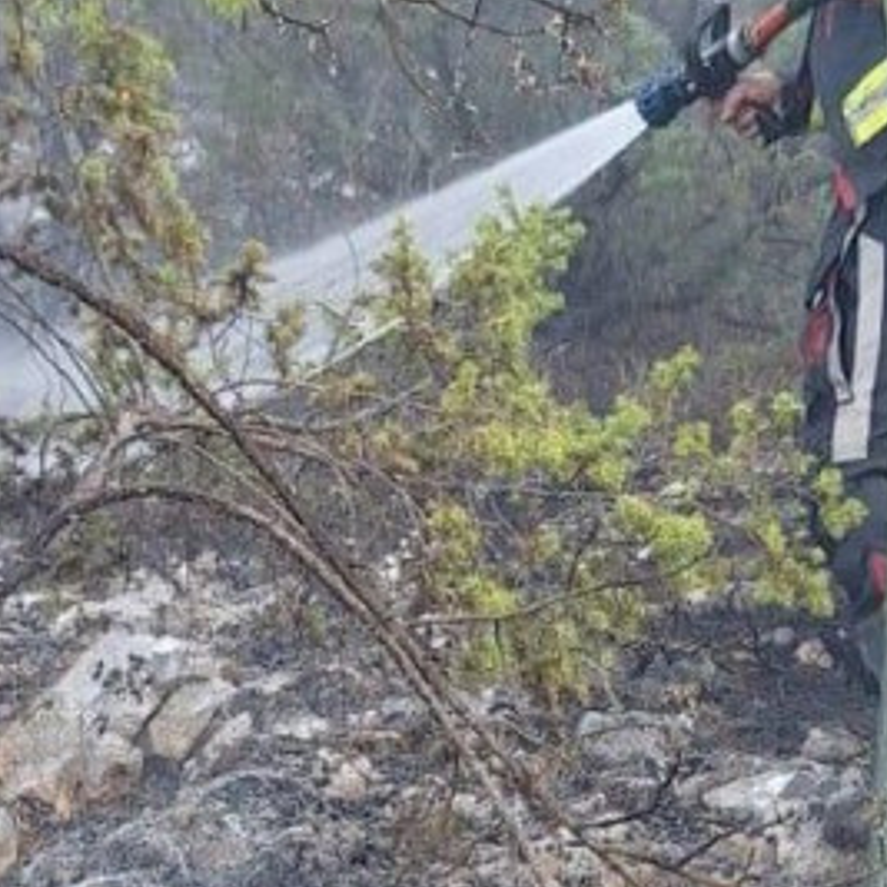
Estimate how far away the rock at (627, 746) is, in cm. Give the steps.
Edges: (575, 735), (688, 746)
True span ≈ 24.1 cm
Apparent span = √((688 − 575)² + (746 − 735)²) = 114 px
Focal length ≈ 2150 px
Depth = focal length × true span ÷ apparent span = 2150 × 24.1 ÷ 114 = 454.5 cm
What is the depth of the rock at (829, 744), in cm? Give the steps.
Edges: (802, 738), (867, 749)
True span ≈ 13.7 cm
Apparent span = √((867 − 802)² + (749 − 738)²) = 66 px
Depth = focal length × true span ÷ apparent span = 2150 × 13.7 ÷ 66 = 446.3 cm
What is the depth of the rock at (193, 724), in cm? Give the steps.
Edges: (218, 678), (153, 756)
True span ≈ 22.2 cm
Apparent span = √((218 − 153)² + (756 − 678)²) = 102 px
Depth = focal length × true span ÷ apparent span = 2150 × 22.2 ÷ 102 = 467.9 cm
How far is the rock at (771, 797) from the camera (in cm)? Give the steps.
Edges: (709, 811), (842, 775)
True span ≈ 26.8 cm
Apparent span = √((842 − 709)² + (811 − 775)²) = 138 px
Depth = focal length × true span ÷ apparent span = 2150 × 26.8 ÷ 138 = 417.5 cm
